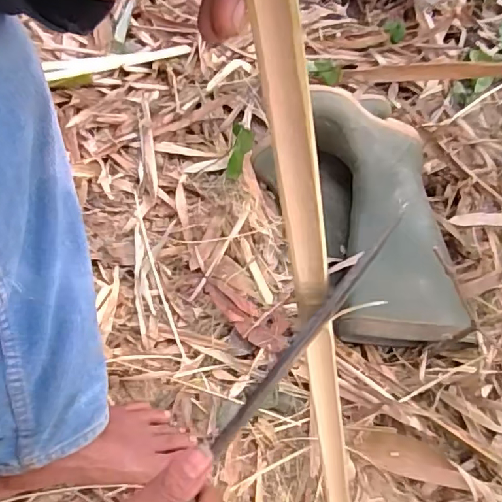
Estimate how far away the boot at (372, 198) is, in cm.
69.4
